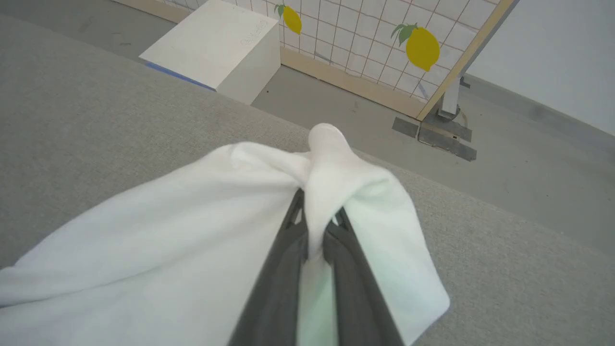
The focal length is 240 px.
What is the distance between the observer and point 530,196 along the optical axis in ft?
2.135

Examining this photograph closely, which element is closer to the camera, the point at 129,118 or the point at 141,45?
the point at 129,118

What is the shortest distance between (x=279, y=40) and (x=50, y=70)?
22.79 inches

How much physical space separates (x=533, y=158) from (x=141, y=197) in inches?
38.69

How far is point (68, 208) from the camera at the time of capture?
16.3 cm

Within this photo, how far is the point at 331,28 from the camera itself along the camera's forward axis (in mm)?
601

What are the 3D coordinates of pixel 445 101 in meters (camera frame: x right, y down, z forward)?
(0.389, -0.196, 0.661)

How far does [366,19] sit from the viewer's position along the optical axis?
54.6cm

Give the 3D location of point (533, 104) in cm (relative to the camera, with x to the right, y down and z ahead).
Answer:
(70.5, -20.8, 71.4)

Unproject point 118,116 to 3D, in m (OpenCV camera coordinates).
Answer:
(-0.169, -0.049, 0.208)

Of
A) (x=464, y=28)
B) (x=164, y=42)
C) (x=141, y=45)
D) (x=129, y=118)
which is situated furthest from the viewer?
(x=141, y=45)

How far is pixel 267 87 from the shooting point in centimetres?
74.7

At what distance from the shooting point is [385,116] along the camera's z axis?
0.720 meters

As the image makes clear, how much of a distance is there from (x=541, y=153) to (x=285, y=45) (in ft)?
2.845

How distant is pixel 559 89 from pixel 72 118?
1.051m

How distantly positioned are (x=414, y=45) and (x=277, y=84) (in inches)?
15.85

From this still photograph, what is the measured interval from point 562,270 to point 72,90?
0.473 metres

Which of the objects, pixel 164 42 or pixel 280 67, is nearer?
pixel 164 42

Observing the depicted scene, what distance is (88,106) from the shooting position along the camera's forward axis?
0.687 ft

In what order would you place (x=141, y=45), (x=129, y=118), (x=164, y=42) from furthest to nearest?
(x=141, y=45), (x=164, y=42), (x=129, y=118)

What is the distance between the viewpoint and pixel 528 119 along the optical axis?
0.766 m

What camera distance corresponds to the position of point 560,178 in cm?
69.0
